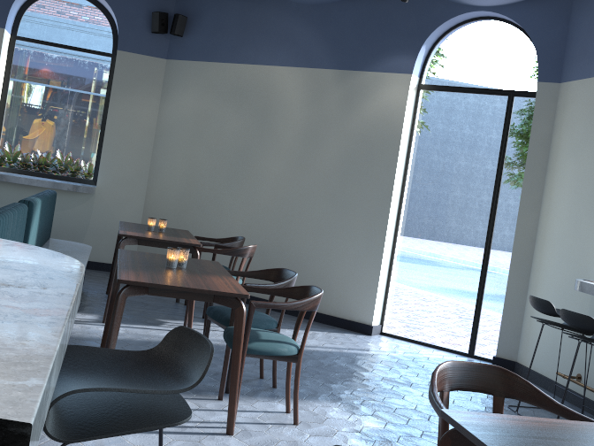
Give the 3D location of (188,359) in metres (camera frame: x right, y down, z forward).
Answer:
(-0.28, 0.35, 2.04)

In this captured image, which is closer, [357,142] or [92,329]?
[92,329]

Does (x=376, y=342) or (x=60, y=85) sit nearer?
(x=376, y=342)

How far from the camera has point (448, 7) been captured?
768 cm

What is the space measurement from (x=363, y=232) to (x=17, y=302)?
686cm

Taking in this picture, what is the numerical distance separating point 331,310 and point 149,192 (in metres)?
2.89

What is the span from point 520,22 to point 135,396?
20.8ft

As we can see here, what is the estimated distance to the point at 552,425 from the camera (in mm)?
2439

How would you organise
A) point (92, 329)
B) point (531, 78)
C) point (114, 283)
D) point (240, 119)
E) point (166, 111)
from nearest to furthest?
point (114, 283) → point (92, 329) → point (531, 78) → point (240, 119) → point (166, 111)

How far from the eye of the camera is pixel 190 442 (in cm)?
405

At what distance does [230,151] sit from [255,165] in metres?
0.40

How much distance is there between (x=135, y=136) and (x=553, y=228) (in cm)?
517

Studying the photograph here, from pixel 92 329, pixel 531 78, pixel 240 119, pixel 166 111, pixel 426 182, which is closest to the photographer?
pixel 92 329

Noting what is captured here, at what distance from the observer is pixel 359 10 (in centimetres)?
822

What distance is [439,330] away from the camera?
7817mm

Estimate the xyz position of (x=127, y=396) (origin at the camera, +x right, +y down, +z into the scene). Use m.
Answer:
(-0.42, 0.43, 1.96)

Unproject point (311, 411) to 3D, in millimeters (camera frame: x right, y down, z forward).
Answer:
(92, 1171, 4940)

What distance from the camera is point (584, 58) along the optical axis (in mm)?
6738

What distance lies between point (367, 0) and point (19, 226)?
14.9 feet

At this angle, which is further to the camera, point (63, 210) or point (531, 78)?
point (63, 210)

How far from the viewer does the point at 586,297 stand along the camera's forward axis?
247 inches

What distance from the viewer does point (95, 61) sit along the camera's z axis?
9921 millimetres

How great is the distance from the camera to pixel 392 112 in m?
7.96
